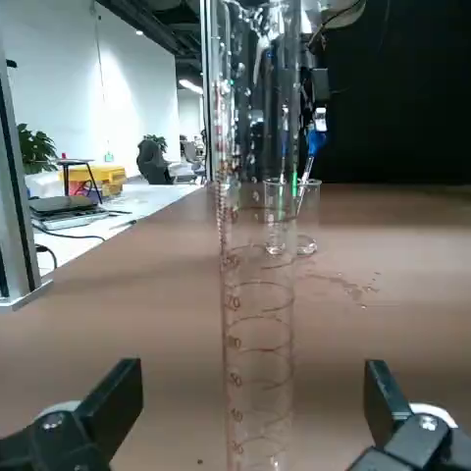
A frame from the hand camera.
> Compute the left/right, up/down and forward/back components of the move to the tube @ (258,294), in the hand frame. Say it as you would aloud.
Right by zero centimetres, up by three centimetres, back by one centimetre.
